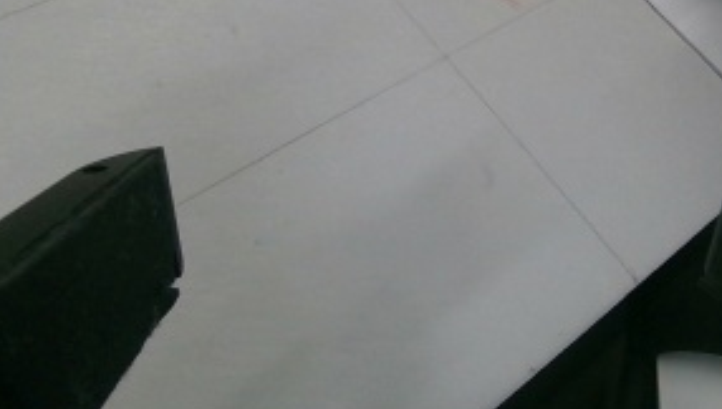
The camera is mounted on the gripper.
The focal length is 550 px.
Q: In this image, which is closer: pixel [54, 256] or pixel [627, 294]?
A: pixel [54, 256]
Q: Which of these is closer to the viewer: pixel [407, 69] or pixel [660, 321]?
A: pixel [660, 321]
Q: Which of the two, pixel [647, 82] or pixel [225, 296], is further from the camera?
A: pixel [647, 82]
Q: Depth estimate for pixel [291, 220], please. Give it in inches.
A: roughly 7.0 in
